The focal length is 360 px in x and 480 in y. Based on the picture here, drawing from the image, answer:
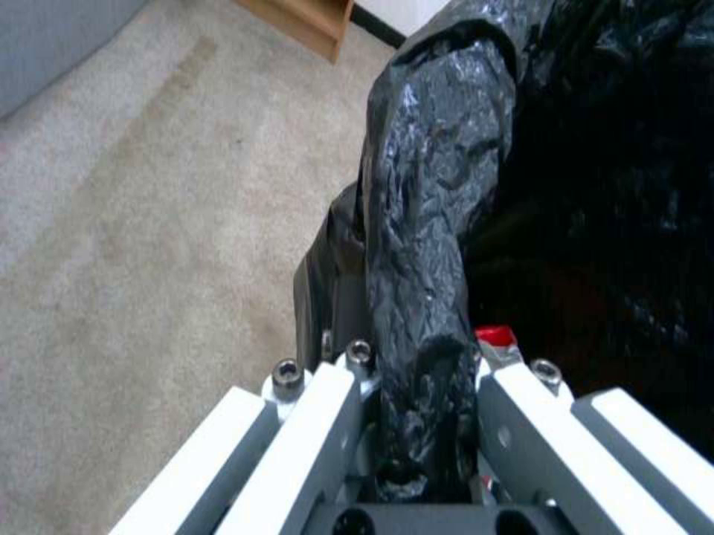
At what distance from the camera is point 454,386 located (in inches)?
3.58

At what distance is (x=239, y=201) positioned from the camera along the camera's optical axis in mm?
649

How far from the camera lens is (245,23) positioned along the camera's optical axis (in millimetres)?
974

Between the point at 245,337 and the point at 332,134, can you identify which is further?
the point at 332,134

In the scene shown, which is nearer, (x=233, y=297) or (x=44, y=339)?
(x=44, y=339)

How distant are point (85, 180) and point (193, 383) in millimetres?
302

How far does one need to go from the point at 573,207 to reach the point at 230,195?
573 millimetres

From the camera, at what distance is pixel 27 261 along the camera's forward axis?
0.450m

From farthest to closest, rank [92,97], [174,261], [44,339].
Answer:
[92,97] → [174,261] → [44,339]

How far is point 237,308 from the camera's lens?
1.777 ft

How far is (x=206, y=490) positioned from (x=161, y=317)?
0.482 m

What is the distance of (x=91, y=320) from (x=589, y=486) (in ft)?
1.752

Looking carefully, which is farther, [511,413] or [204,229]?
[204,229]

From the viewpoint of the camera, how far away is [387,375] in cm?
8.9

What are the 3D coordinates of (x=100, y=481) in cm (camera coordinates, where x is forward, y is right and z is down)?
(37.0, -26.2, 16.6)

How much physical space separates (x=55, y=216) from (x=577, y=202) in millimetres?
612

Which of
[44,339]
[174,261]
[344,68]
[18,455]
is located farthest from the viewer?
[344,68]

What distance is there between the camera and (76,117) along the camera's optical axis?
59.2 cm

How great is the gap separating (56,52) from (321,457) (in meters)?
0.762

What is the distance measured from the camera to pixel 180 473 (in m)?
0.068

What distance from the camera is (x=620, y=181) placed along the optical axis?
178 mm

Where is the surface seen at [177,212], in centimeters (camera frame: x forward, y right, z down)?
(58.3, -28.8, -6.5)

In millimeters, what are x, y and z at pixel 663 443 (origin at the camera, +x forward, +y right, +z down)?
(71, 60, 26)
